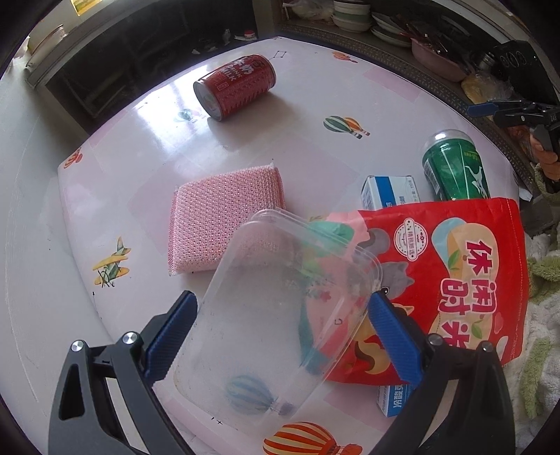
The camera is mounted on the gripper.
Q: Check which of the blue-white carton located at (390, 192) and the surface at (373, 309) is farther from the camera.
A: blue-white carton located at (390, 192)
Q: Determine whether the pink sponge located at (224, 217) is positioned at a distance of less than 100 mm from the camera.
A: no
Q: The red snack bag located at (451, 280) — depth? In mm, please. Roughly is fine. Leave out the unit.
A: 110
